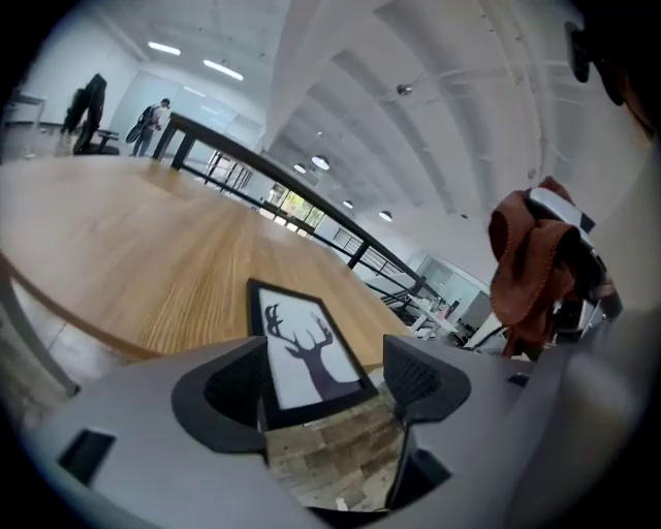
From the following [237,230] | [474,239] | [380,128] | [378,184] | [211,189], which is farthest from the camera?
[378,184]

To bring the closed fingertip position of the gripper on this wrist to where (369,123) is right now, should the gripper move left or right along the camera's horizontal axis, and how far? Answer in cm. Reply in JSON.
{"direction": "right", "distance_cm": 98.7}

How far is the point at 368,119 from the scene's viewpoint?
296.9cm

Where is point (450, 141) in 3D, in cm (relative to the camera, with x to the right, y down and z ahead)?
(244.7, -245.8, 220.1)

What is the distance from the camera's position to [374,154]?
13.447ft

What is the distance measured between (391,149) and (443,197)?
2.122m

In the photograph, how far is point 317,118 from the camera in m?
3.724

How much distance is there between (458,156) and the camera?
94.59 inches

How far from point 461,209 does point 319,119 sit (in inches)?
198.87

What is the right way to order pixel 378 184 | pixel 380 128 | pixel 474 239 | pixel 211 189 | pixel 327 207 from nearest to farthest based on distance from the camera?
pixel 211 189 < pixel 327 207 < pixel 380 128 < pixel 474 239 < pixel 378 184

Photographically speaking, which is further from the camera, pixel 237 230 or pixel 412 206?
pixel 412 206

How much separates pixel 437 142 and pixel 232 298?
13.863 feet

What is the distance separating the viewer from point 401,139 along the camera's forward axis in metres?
3.021

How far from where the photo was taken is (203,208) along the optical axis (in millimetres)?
365

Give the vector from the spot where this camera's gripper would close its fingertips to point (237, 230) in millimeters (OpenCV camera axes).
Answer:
(-258, -140, 276)

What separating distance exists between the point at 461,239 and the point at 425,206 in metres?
1.731

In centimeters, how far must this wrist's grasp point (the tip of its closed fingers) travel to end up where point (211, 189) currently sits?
82.1

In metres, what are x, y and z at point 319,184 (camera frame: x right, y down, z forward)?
(-0.439, -3.585, 6.719)

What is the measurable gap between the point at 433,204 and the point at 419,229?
50.50 inches

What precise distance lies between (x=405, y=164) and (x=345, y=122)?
2037 millimetres

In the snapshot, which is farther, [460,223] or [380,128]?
[460,223]

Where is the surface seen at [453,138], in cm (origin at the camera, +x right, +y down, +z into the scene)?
(245.6, -244.6, 211.0)

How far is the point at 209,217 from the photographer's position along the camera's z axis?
1.123ft

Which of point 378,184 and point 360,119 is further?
point 378,184

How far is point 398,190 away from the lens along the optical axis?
5.127m

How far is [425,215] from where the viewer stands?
5247 mm
